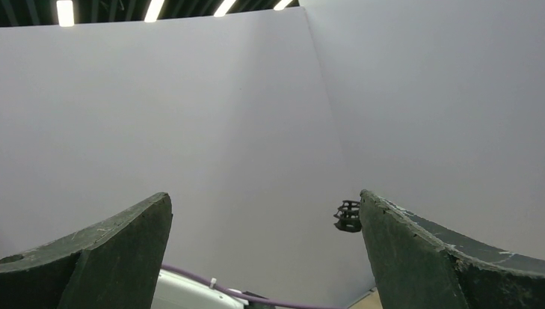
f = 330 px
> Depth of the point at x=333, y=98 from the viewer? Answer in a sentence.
The distance from the camera to the point at x=333, y=98 is 103.1 cm.
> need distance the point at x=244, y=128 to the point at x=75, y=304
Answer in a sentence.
distance from the point at x=244, y=128 to the point at x=75, y=304 is roughly 84.3 cm
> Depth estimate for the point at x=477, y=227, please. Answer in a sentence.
From the lens, the point at x=477, y=227 is about 73.4 cm away.
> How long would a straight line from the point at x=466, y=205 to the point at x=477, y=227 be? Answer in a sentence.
The distance separating the point at x=466, y=205 and the point at x=477, y=227 is roughly 5.4 cm.
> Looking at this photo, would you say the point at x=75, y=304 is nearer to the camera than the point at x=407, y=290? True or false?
true
